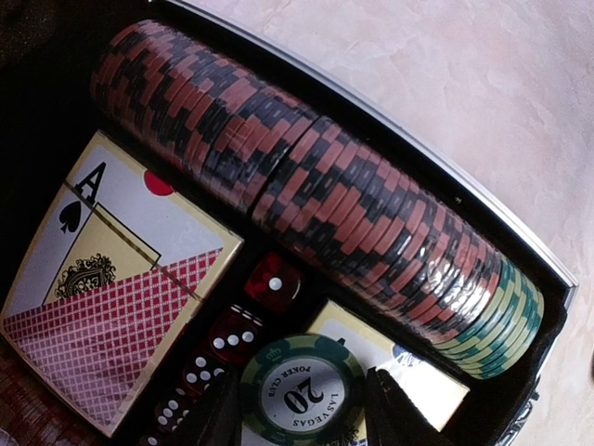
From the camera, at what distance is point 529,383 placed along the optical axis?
84mm

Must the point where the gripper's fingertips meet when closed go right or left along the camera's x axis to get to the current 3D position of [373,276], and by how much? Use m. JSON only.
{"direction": "right", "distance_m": 0.018}

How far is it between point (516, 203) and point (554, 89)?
0.085 m

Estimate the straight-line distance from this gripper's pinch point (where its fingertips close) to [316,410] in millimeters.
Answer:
9

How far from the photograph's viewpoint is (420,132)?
131 mm

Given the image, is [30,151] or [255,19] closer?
[30,151]

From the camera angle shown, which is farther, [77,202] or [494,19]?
[494,19]

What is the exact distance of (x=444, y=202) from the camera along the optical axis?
100 millimetres

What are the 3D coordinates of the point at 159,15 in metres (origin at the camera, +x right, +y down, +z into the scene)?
(-0.050, -0.075, 0.095)

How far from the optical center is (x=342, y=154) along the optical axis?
0.082m

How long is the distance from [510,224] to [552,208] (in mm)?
69

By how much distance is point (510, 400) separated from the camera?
0.085m

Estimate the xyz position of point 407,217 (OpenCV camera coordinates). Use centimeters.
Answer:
(2.8, -0.1, 8.1)

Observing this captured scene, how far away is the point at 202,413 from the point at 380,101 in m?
0.130

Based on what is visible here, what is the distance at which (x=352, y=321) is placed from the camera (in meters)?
0.097

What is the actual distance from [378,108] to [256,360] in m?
0.085

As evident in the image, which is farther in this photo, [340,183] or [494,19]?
[494,19]

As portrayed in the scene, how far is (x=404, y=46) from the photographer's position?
0.442 feet

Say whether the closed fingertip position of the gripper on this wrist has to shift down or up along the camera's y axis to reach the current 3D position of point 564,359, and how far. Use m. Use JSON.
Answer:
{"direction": "down", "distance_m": 0.023}

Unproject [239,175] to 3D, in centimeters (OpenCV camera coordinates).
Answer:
(-1.5, -1.2, 8.3)

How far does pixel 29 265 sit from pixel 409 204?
12.7 centimetres

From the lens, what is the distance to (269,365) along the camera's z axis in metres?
0.091

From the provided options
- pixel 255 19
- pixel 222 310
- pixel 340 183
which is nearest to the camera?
pixel 340 183

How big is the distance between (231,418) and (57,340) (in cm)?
6.8

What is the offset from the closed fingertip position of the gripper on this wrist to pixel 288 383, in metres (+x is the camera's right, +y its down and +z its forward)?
(-0.004, -0.003, -0.003)

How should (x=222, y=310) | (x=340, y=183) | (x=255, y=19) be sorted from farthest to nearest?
(x=255, y=19)
(x=222, y=310)
(x=340, y=183)

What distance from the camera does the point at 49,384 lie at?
0.286ft
